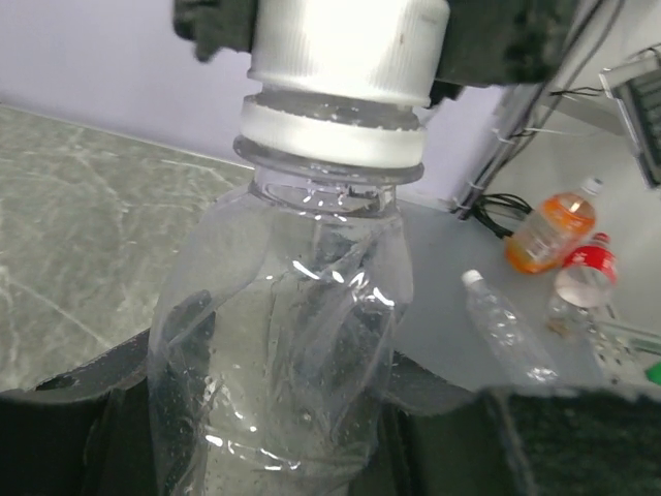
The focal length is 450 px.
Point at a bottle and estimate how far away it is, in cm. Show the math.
Location: (558, 224)
Edges: (515, 267), (601, 182)
Size in the image = √((601 - 515)² + (267 - 182)²) = 121 px
Real size ≈ 20.0 cm
Depth = focal length × real size / size in the image = 450 × 20.0 / 121 = 74.4 cm
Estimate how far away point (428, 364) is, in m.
0.659
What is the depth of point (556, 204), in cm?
76.6
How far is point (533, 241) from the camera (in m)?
0.804
